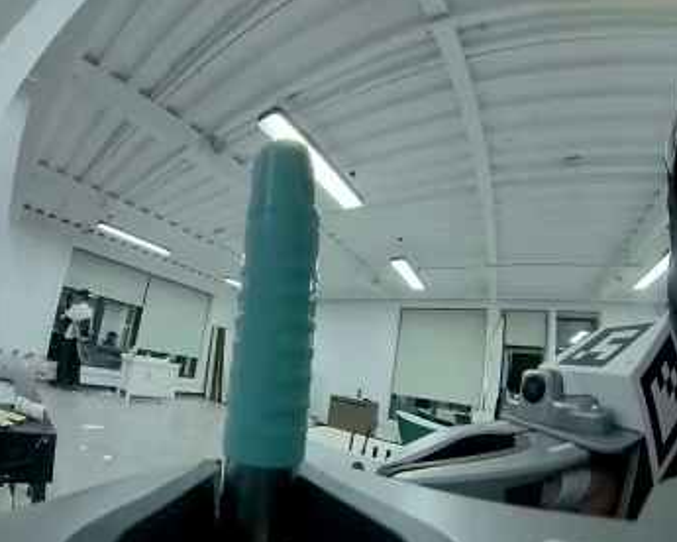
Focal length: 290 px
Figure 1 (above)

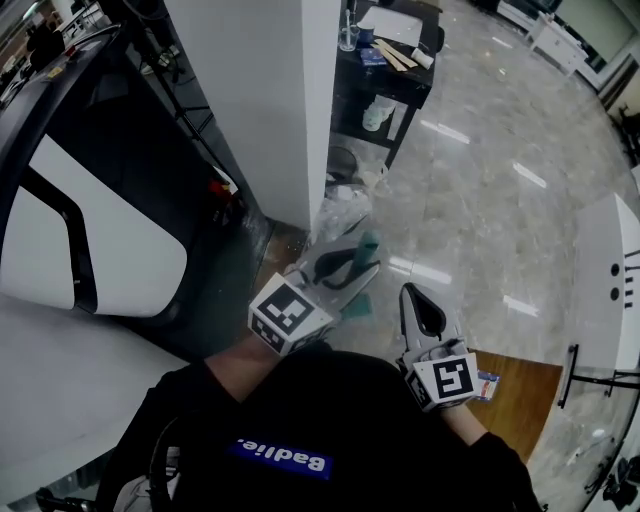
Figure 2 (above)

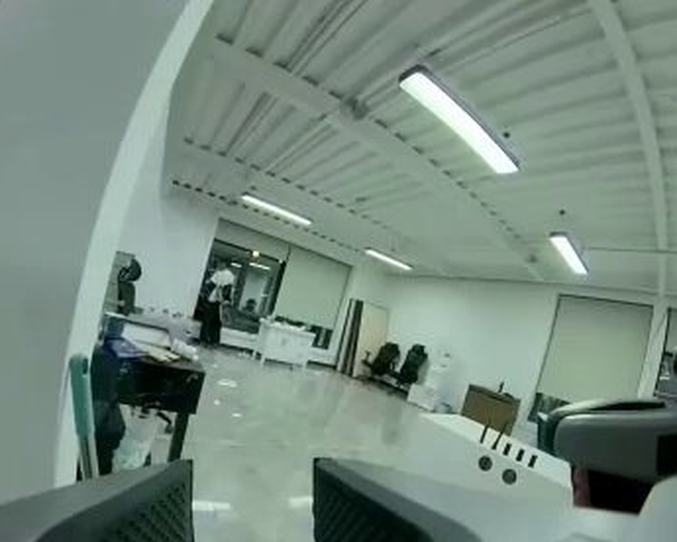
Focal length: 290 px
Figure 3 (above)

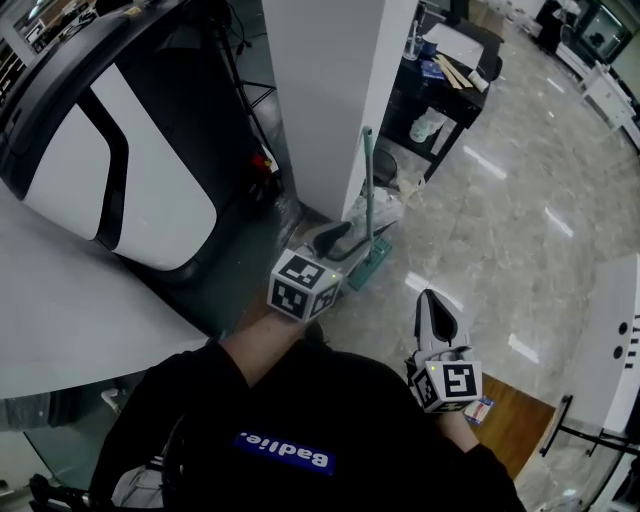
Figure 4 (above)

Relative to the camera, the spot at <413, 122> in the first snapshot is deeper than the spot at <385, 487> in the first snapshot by 2.08 meters.
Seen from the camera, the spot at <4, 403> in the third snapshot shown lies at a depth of 0.16 meters.
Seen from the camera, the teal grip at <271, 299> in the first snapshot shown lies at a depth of 0.08 meters.
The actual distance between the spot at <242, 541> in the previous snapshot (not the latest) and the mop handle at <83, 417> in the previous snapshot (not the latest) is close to 1.36 meters.
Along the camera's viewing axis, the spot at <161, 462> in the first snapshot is 2.02 meters out.
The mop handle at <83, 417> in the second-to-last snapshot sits 0.22 meters from the camera.
